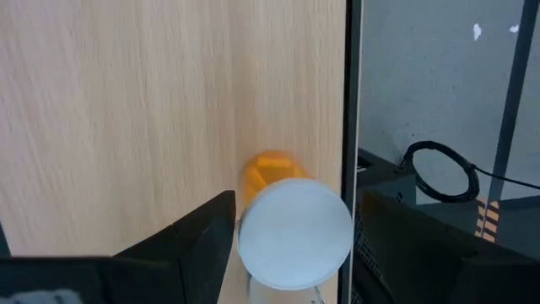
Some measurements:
How big is the depth gap between the point at (499, 165) and the point at (379, 203) (mm)?
Answer: 1187 mm
What's the camera depth reading for the point at (405, 36) (mm)?
Answer: 1059 mm
Tell me the distance between the camera and the point at (9, 222). Measure in mm.
Answer: 150 mm
Find the depth of the point at (429, 41). Measure in mm.
Answer: 1081 mm
Please determine how far apart the point at (405, 36) and the point at (499, 165) are. Measure in mm.
Answer: 785 mm
